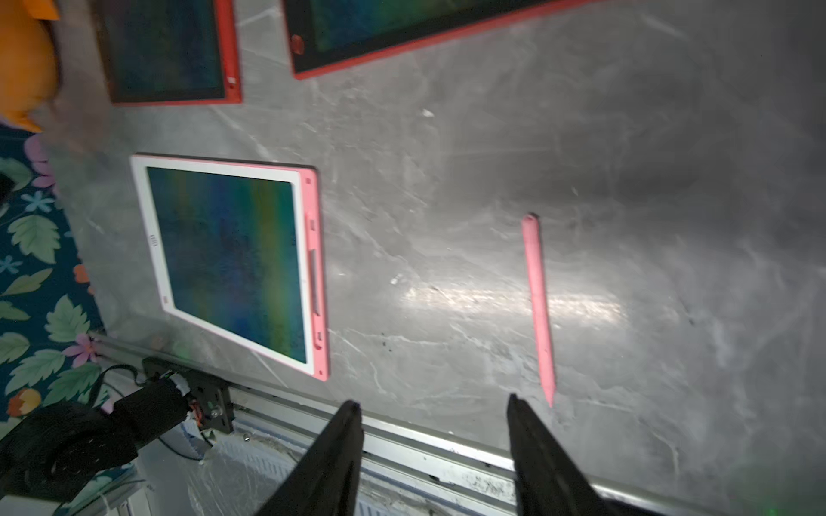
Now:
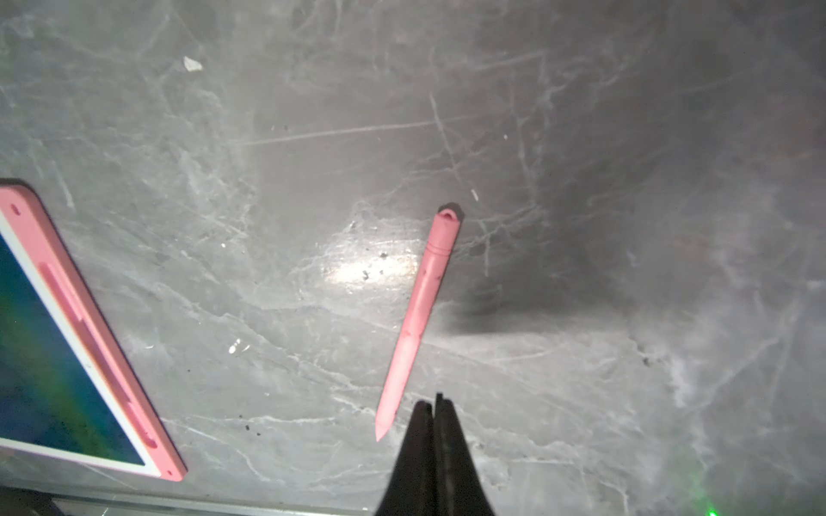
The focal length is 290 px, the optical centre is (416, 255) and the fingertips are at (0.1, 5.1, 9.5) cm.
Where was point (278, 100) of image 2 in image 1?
[469, 132]
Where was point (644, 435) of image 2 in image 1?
[692, 391]
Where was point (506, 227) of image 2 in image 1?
[592, 212]
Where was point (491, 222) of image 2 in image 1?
[583, 208]
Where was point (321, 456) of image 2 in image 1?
[429, 376]
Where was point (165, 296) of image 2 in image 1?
[365, 240]
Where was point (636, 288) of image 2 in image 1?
[682, 261]
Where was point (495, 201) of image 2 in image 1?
[587, 195]
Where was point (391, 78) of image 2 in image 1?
[534, 124]
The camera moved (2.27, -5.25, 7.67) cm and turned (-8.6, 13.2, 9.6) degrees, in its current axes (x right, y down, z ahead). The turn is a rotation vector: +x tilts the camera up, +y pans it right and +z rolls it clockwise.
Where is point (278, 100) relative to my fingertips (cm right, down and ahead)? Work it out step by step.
In image 1: (469, 132)
Lens distortion: small
With the camera's turn undone = (469, 132) rotated by (8.6, -13.2, -9.6) degrees = (377, 76)
Shift in x = 377 - 278 = 99 px
Pixels from centre = 377 - 416 = -39 px
Depth = (focal length * move right - pixels from centre * move ahead) / shift = (290 * 2.27 - (-39) * 7.67) / 99 = (658.3 - (-299.13)) / 99 = 957.43 / 99 = 9.7 cm
Right of the camera ~ -4.6 cm
Down from the camera ~ -4.8 cm
Offset = (right, down, depth) - fingertips = (-4.6, -4.8, 9.7) - (0.1, 5.1, 9.5) = (-4.7, -9.9, 0.2) cm
Between the fingers? no
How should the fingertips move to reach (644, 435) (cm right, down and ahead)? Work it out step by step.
In image 1: (692, 391)
Lens distortion: small
With the camera's turn undone = (692, 391) rotated by (8.6, -13.2, -9.6) degrees = (589, 291)
Shift in y = 291 - 435 = -144 px
Pixels from centre = 291 - 255 = 36 px
Depth = (focal length * move down - pixels from centre * move ahead) / shift = (290 * (-5.25) - 36 * 7.67) / (-144) = (-1522.5 - 276.12) / (-144) = -1798.62 / (-144) = 12.5 cm
Right of the camera ~ 9.9 cm
Down from the camera ~ 7.3 cm
Offset = (right, down, depth) - fingertips = (9.9, 7.3, 12.5) - (0.1, 5.1, 9.5) = (9.8, 2.2, 3.0) cm
Between the fingers? no
